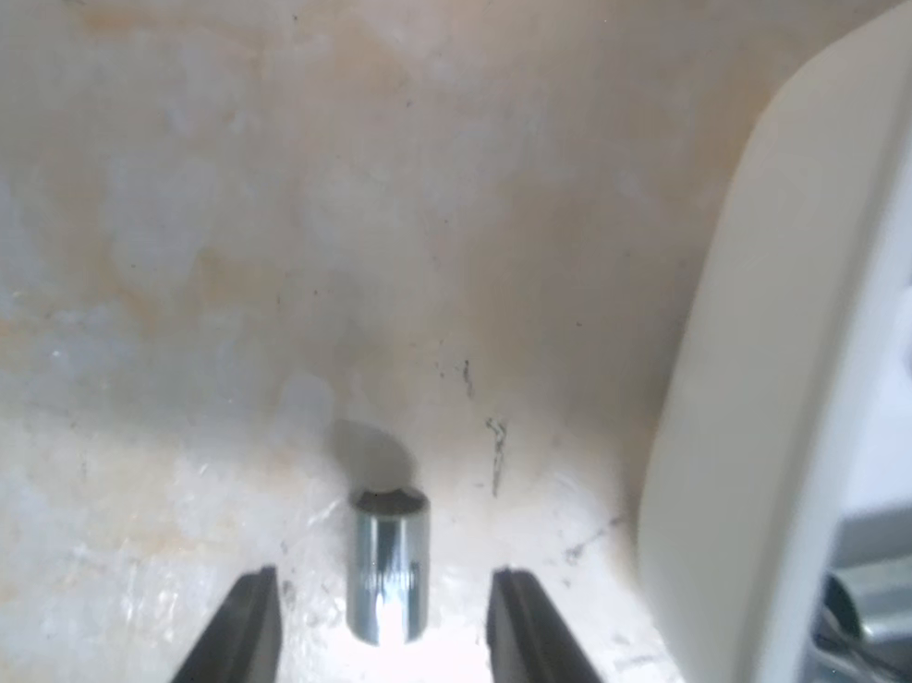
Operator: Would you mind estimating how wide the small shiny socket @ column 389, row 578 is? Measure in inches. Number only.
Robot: 0.6
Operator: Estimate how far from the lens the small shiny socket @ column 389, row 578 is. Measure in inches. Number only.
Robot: 4.9
